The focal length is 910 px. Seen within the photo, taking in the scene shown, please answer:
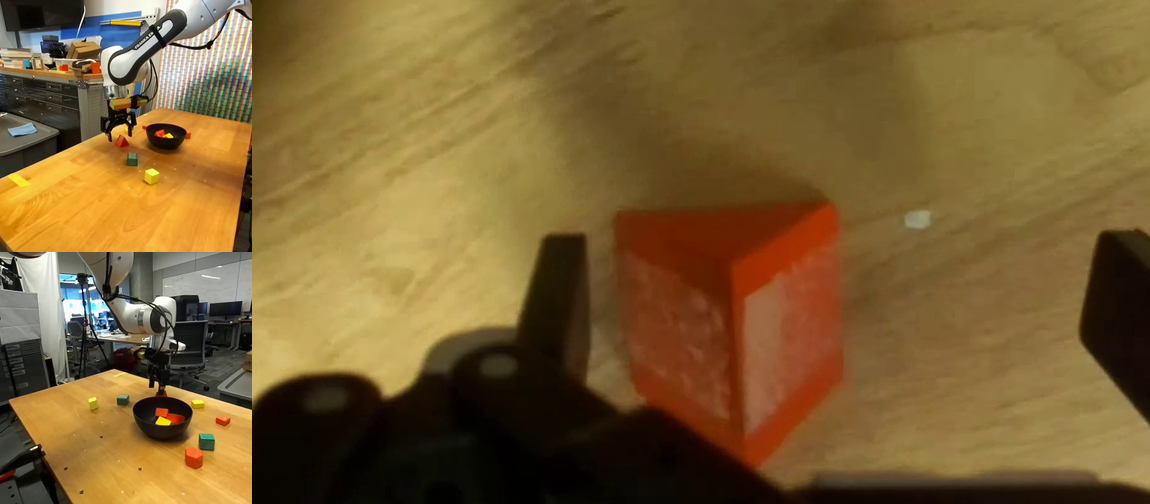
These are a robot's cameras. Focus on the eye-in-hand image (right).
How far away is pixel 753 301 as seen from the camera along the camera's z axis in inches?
6.61

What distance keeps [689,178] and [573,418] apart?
0.100 meters

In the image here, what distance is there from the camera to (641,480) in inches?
3.49

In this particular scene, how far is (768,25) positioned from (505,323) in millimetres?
87

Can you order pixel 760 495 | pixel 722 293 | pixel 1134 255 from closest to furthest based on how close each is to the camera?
pixel 760 495
pixel 1134 255
pixel 722 293

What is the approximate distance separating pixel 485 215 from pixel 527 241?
11mm

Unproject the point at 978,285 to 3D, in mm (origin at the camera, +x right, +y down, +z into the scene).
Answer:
(60, 7, 201)

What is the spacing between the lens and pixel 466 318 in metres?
0.204

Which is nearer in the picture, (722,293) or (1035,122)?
(722,293)

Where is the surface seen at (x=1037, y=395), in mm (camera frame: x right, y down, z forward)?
(75, 32, 208)

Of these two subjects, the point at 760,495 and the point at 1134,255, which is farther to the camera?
the point at 1134,255

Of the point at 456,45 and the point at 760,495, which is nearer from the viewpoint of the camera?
the point at 760,495

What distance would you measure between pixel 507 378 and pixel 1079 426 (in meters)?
0.149

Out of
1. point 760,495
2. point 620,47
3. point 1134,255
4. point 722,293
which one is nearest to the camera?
point 760,495

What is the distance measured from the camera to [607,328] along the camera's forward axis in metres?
0.204

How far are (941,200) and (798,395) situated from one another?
0.051m

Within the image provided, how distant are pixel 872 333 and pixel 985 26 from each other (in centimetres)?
7.0

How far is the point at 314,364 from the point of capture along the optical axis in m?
0.208

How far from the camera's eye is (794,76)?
0.189 meters

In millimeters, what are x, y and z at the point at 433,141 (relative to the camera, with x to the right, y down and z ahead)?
(-57, -24, 194)

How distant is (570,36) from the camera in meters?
0.187

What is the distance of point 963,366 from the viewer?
20.6cm

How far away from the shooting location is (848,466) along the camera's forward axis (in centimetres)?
21.3
